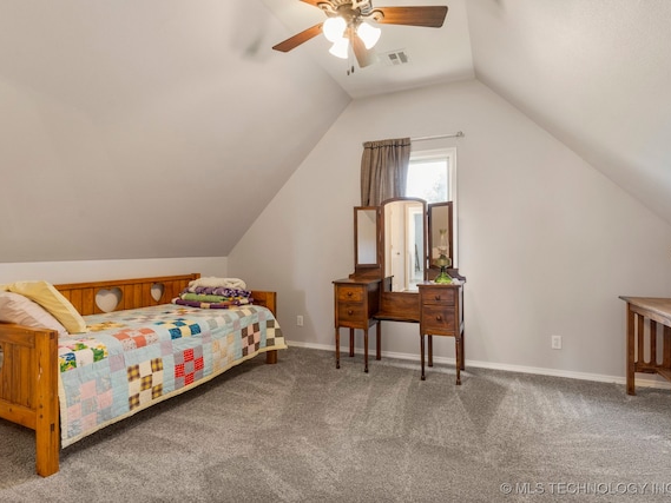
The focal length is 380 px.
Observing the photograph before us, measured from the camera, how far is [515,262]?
3.28m

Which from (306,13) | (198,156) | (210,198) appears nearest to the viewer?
(306,13)

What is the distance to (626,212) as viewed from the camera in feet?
9.70

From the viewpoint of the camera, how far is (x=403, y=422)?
7.60 feet

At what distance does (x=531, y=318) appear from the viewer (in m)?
3.24

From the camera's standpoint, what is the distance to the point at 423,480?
1734mm

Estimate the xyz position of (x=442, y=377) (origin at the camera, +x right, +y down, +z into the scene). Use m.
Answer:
(0.88, 1.03, 3.11)

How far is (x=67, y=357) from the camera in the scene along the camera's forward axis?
6.19ft

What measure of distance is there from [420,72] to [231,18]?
66.0 inches

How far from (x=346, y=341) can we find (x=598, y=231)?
243cm

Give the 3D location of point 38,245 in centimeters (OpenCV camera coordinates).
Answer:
(-204, -4, 264)

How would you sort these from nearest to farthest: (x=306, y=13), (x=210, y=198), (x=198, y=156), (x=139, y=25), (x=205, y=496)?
(x=205, y=496) → (x=139, y=25) → (x=306, y=13) → (x=198, y=156) → (x=210, y=198)

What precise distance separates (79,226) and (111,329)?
85 centimetres

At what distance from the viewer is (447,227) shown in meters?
3.36

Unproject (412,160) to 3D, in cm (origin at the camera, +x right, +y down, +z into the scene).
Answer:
(73, -87, 364)

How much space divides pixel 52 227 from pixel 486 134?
3448 mm

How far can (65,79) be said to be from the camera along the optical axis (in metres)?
1.91

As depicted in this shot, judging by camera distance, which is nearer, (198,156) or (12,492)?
(12,492)

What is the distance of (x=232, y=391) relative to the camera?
2822 millimetres

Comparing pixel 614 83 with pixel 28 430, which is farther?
pixel 28 430

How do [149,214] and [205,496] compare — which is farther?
[149,214]

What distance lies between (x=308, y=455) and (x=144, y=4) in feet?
7.87

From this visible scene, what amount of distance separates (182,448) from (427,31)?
117 inches
